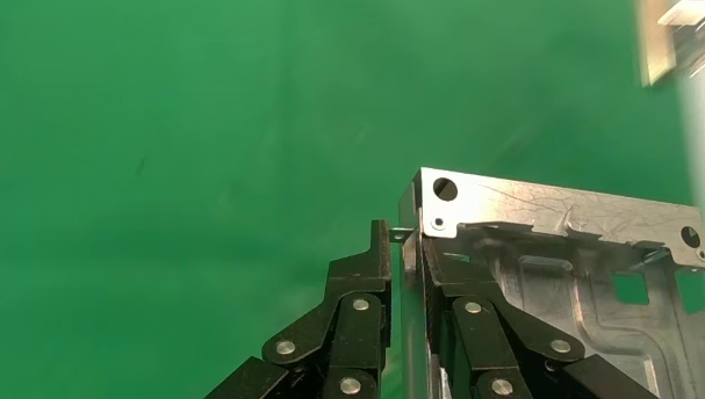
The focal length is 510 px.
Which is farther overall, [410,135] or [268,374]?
[410,135]

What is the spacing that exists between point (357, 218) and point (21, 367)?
18.6 cm

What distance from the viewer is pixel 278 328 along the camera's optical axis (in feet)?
0.861

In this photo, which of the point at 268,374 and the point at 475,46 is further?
the point at 475,46

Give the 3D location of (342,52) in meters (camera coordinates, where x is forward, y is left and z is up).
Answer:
(0.302, 0.006, 0.085)

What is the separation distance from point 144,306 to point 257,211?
7.6cm

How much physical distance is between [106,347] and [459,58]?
25.0cm

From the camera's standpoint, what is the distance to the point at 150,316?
0.264 m

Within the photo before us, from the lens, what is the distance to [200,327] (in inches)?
10.34

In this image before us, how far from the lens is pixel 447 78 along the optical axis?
299 millimetres

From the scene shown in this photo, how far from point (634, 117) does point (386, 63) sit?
0.151 metres

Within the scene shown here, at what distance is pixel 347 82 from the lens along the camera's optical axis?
0.297 metres

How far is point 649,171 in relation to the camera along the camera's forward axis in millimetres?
287

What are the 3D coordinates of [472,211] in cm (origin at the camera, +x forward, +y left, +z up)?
(15.7, -3.7, -0.4)

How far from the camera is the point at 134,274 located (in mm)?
269

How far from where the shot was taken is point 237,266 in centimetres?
27.1

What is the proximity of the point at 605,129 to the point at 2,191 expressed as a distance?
0.337 meters

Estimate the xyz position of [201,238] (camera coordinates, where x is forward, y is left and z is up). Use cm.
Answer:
(27.4, 8.0, -2.1)

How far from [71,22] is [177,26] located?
5.9 cm

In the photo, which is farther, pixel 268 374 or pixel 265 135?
pixel 265 135

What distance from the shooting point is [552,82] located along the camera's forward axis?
299 millimetres
